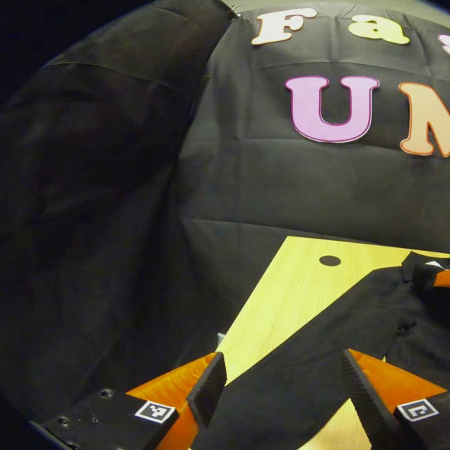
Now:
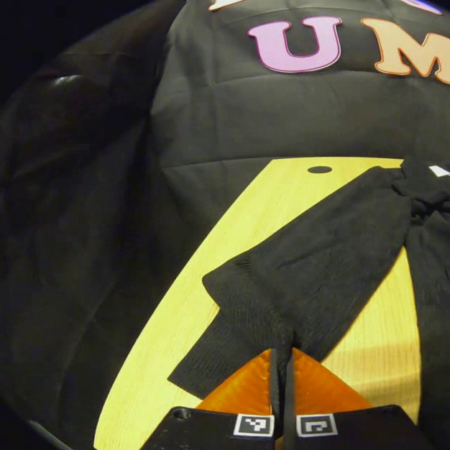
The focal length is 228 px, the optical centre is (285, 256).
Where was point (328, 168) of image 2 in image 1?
[338, 260]
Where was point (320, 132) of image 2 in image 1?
[335, 210]
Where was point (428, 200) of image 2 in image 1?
[417, 309]
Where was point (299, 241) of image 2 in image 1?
[309, 349]
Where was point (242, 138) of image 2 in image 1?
[262, 204]
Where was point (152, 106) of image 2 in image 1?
[181, 149]
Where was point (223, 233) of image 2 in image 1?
[245, 327]
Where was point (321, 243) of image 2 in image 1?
[326, 352]
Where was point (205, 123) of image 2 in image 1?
[230, 181]
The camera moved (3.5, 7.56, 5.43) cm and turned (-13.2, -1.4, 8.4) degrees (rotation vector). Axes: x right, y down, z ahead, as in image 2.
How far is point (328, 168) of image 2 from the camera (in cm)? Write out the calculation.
In image 1: (338, 260)
Lens distortion: too large to triangulate
Estimated depth ≈ 43.2 cm
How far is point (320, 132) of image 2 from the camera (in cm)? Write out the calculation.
In image 1: (335, 210)
Lens distortion: too large to triangulate
Estimated depth ≈ 57.0 cm
